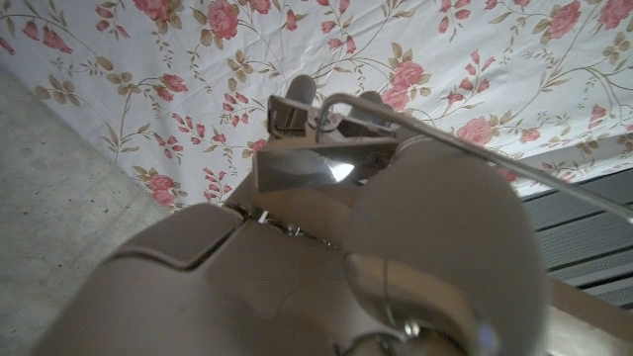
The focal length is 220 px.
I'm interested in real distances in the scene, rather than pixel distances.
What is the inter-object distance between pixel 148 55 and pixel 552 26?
27.87 inches

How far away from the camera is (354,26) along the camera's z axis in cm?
37.5

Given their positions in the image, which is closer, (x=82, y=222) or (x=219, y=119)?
(x=219, y=119)

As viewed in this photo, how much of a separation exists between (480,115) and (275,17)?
0.439 m

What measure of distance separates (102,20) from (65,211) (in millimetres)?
376

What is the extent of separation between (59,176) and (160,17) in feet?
1.340

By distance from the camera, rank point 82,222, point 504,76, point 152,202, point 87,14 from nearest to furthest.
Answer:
point 87,14, point 504,76, point 82,222, point 152,202

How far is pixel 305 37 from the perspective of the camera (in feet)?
1.248

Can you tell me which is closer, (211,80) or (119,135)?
(211,80)

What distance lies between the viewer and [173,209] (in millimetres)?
579

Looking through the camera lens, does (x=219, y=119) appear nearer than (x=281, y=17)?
No

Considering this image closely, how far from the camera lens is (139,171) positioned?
19.97 inches

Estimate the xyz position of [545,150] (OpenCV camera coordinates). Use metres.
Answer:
(0.552, -0.079, 0.539)

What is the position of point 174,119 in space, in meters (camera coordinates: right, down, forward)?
(-0.296, -0.124, 0.445)

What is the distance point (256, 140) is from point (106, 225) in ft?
1.414

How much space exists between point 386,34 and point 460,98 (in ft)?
0.647

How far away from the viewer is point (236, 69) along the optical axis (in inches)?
15.86

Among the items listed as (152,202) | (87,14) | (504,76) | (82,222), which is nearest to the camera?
(87,14)

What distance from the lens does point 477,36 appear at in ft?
1.279

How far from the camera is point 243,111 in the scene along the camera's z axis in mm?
446

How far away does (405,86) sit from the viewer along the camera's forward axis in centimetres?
43.1

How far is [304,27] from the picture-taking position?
14.66 inches

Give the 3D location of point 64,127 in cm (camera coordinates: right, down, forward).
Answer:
(-59.7, -12.6, 51.3)
